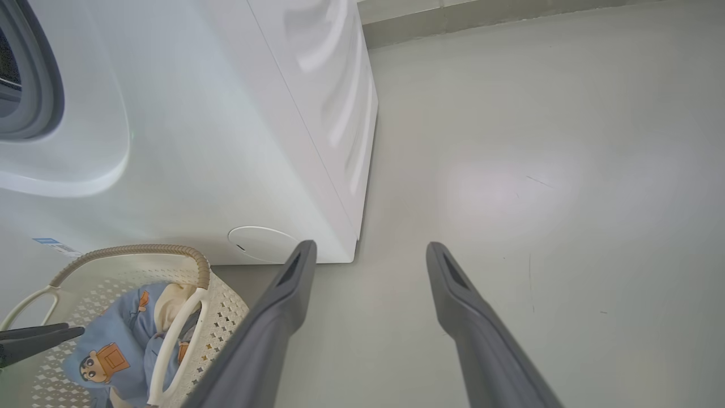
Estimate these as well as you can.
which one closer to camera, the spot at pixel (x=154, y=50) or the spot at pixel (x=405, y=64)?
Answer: spot at pixel (x=154, y=50)
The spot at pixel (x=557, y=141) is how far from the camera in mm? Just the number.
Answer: 465
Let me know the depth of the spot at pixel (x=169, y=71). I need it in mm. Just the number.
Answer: 190
